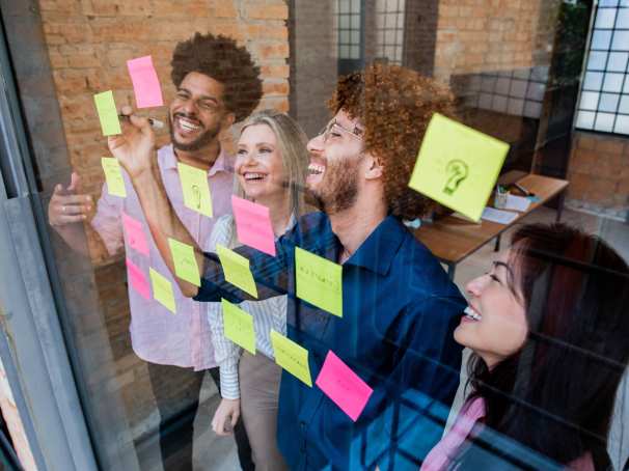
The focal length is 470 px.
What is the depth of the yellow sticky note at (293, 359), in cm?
99.7
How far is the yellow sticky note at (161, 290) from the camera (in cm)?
132.4
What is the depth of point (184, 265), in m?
1.173
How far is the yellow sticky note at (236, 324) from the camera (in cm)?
110.9
